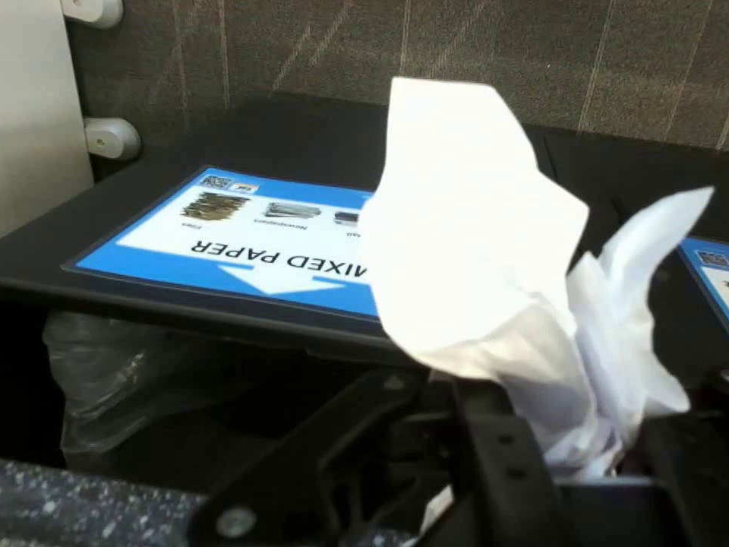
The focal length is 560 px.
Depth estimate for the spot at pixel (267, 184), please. 56.9 cm
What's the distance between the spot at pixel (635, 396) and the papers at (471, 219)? 5.4 cm
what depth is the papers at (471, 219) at 13.4 cm
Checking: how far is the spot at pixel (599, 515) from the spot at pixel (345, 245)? 39.1 cm
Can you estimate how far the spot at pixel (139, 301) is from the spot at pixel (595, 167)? 58.3 cm
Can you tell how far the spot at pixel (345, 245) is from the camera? 46.4 cm
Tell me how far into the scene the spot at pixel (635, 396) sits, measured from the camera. 11.2 cm
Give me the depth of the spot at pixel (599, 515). 8.1 cm
